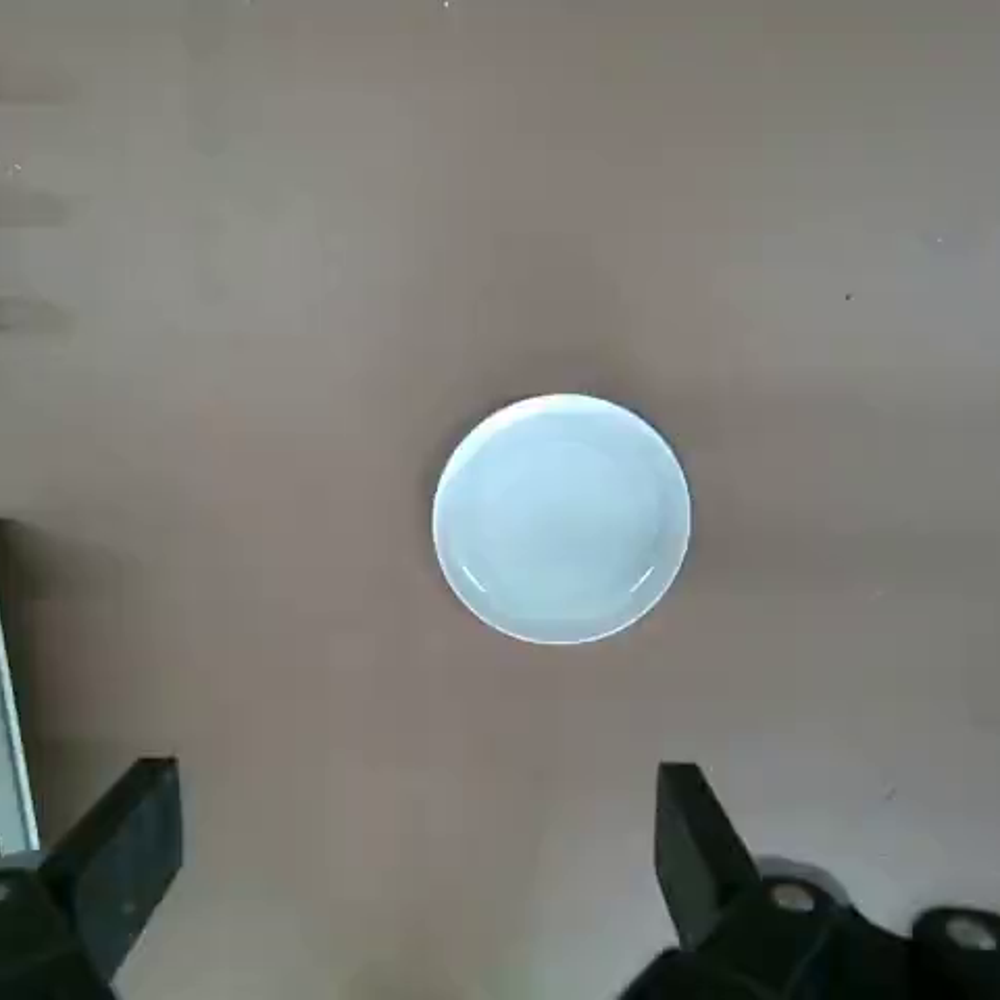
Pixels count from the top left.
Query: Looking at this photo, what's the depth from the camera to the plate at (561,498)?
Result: Seen from the camera, the plate at (561,498) lies at a depth of 0.596 meters.
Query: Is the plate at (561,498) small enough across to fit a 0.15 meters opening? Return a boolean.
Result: False
